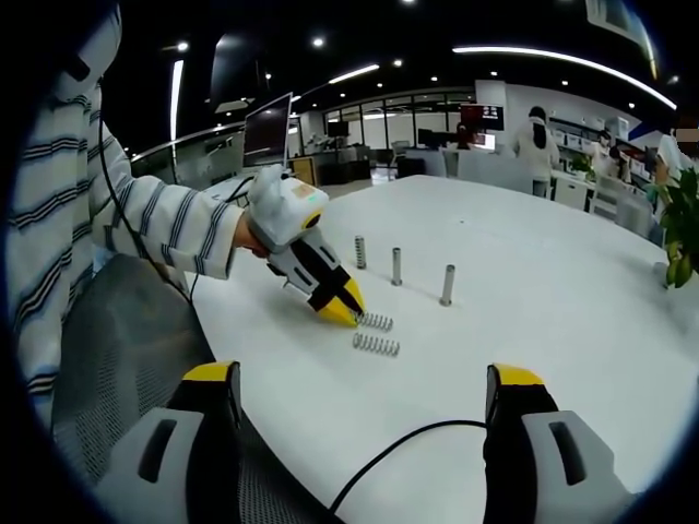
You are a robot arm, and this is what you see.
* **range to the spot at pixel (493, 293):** 0.31 meters
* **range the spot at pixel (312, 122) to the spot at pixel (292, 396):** 6.60 meters
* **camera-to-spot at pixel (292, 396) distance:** 0.20 meters
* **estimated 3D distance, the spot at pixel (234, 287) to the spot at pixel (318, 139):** 5.48 meters
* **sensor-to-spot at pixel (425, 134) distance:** 4.58 meters
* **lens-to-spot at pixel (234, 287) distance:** 0.38 meters
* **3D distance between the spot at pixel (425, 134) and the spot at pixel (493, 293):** 5.44 meters
